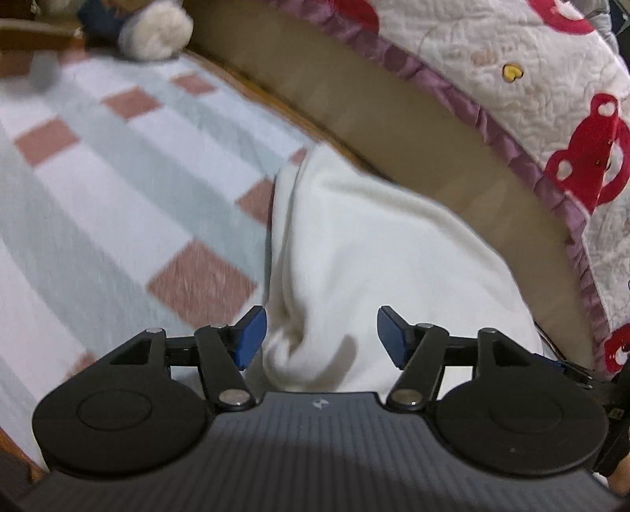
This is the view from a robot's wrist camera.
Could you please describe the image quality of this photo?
The photo is slightly soft and grainy, with fairly dim indoor lighting.
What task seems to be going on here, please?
Apparently handling or folding a white cloth
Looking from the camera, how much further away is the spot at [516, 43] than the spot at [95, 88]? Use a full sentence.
The distance from the camera to the spot at [516, 43] exceeds that to the spot at [95, 88] by 53 millimeters.
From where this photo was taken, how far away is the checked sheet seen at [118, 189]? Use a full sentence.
The range from the camera to the checked sheet seen at [118, 189] is 218 millimeters.
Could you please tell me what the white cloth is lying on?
The checked fabric surface
